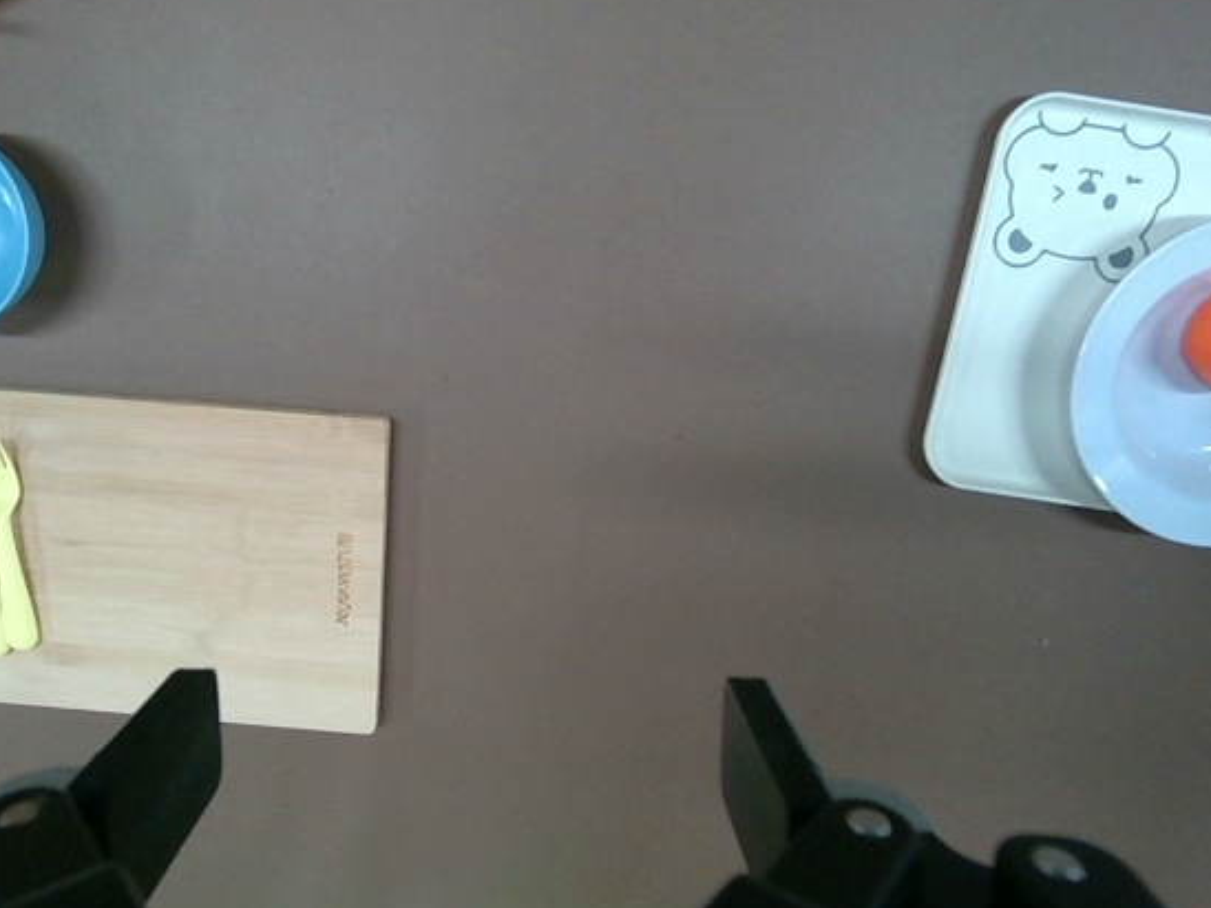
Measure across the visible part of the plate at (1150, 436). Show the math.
Real size ≈ 18.4 cm
Opposite edges: (1148, 259), (1148, 529)
Size in pixels = 529 − 259 = 270 px
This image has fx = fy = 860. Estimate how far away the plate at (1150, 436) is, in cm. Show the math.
Depth = focal length × real size / size in pixels = 860 × 18.4 / 270 = 58.6 cm
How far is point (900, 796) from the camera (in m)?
0.643
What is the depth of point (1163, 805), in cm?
63.8
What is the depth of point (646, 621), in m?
0.624
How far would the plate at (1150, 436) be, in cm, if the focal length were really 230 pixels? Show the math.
Depth = focal length × real size / size in pixels = 230 × 18.4 / 270 = 15.7 cm
